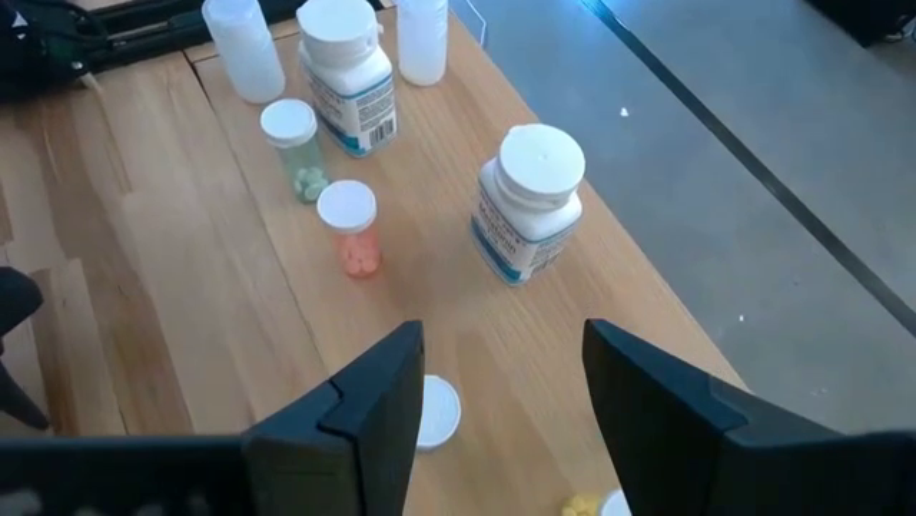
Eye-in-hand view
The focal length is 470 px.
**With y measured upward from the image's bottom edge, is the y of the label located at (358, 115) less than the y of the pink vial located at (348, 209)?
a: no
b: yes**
a: no

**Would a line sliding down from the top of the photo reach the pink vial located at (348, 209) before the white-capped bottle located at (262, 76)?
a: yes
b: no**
b: no

